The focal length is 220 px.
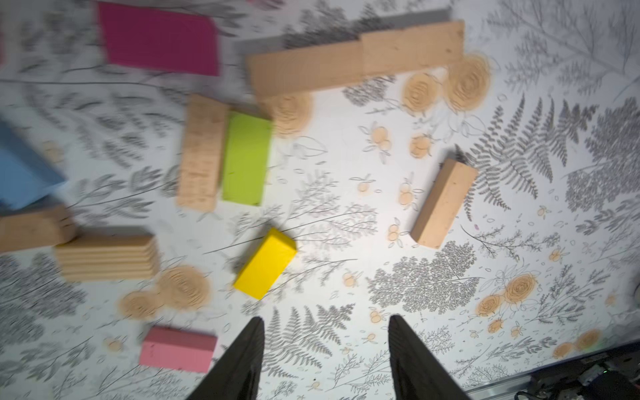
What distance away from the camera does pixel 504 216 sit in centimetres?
22.8

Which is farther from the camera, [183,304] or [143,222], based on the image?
[183,304]

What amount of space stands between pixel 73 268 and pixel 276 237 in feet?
0.49

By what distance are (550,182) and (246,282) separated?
305 millimetres

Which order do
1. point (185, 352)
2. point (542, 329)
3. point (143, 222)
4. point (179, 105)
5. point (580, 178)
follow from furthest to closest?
point (542, 329), point (580, 178), point (185, 352), point (143, 222), point (179, 105)

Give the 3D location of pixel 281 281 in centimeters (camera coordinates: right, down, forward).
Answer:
(-4.0, 7.4, 21.4)

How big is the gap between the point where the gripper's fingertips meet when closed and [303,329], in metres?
0.16

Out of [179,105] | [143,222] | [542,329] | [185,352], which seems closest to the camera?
[179,105]

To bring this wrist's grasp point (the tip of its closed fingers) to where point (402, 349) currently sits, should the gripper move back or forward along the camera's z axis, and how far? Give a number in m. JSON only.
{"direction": "back", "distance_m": 0.017}

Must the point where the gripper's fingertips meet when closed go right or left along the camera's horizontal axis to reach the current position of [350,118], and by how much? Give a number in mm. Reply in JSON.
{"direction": "right", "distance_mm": 21}

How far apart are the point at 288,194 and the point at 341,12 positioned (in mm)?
127

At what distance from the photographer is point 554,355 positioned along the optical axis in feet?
1.06

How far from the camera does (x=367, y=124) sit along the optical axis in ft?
0.58

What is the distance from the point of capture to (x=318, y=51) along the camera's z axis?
145 mm

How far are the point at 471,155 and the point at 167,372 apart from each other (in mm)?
355

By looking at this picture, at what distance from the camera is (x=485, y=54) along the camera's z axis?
174 mm

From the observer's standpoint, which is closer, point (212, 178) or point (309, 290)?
point (212, 178)

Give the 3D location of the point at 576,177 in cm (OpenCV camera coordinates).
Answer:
(25.6, -2.0, 22.6)

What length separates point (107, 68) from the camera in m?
0.14

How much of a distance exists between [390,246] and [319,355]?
14.4 centimetres

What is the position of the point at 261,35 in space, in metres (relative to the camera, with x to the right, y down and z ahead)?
(-0.041, -0.102, 0.149)

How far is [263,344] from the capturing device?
0.305 feet

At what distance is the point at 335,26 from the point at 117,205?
202mm

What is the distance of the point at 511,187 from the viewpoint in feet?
0.71

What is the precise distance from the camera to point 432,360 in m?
0.07

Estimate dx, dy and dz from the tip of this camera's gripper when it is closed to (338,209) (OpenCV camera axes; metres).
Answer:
(0.014, -0.042, 0.103)

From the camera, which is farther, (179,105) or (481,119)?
(481,119)
